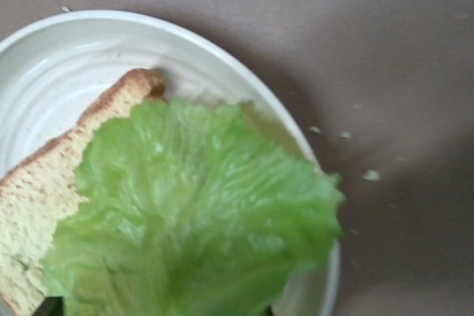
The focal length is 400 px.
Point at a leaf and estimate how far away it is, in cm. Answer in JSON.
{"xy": [193, 232], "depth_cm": 13.6}
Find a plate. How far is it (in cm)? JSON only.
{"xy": [11, 99], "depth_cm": 19.2}
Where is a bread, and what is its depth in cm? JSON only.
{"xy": [32, 220], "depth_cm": 19.8}
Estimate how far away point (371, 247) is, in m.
0.167
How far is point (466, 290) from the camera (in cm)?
15.9
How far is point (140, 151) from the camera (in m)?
0.146
